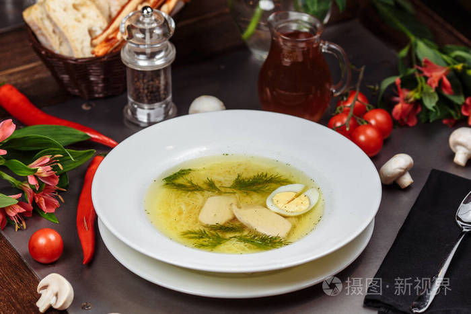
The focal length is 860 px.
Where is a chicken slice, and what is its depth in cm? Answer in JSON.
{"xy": [263, 220], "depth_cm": 80.2}
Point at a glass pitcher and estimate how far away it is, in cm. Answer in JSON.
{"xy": [299, 67], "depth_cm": 91.8}
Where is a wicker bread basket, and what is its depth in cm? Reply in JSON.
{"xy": [84, 71], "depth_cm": 95.9}
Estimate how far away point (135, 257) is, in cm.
76.3
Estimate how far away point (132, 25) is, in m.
0.918
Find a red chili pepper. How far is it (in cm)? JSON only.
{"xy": [87, 213], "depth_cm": 83.1}
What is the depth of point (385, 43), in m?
1.122
